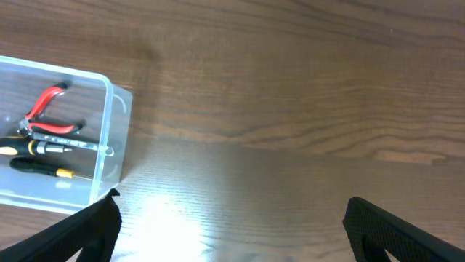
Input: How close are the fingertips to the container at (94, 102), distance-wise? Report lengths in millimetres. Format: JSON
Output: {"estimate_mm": 388}
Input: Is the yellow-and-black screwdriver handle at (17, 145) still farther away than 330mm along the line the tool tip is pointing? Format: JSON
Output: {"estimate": false}
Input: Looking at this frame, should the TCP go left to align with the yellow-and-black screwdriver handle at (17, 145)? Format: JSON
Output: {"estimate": true}
